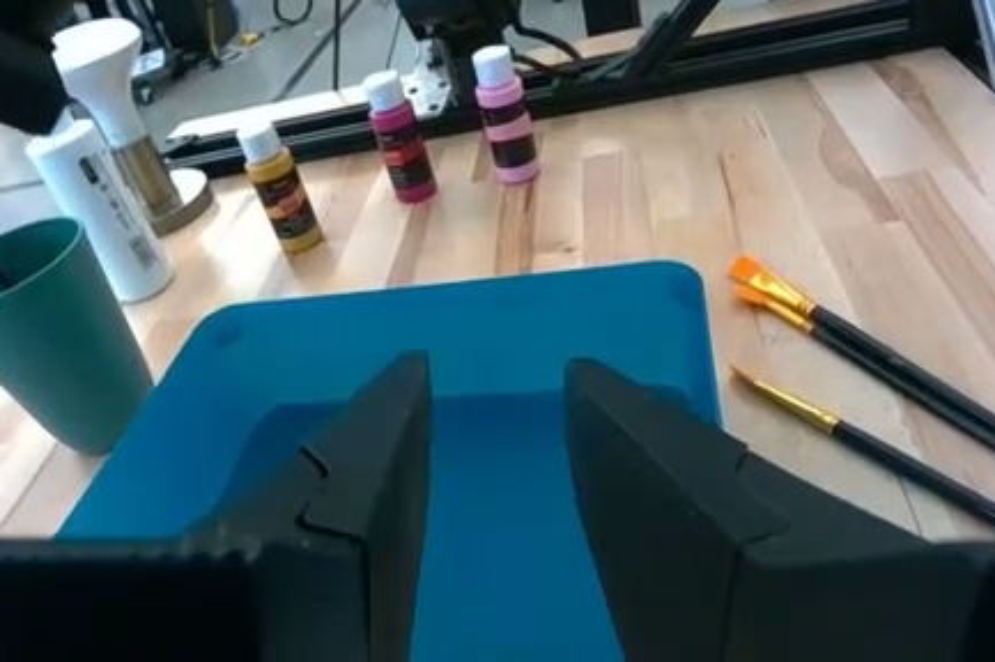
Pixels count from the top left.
Q: How far from the camera would you say the teal cup at x=42, y=329 is in metres? Just the number.
A: 0.372
Q: Find the left/right offset of the teal cup at x=42, y=329 relative to the tips of the gripper. Give it in metres. Just the number. Use signs: + is left.
A: 0.206
